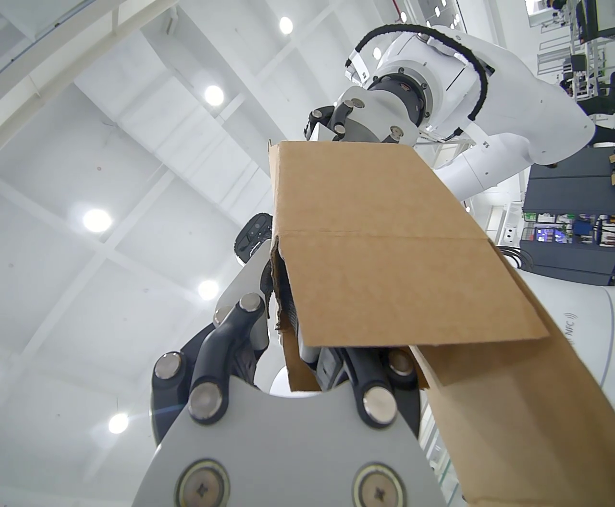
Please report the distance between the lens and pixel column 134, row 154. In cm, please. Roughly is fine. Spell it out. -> four hundred twenty-six centimetres
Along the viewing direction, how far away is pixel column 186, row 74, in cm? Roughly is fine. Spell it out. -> four hundred twenty-eight centimetres
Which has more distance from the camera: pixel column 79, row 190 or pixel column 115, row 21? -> pixel column 79, row 190
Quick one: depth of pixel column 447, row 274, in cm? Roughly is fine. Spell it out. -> eight centimetres
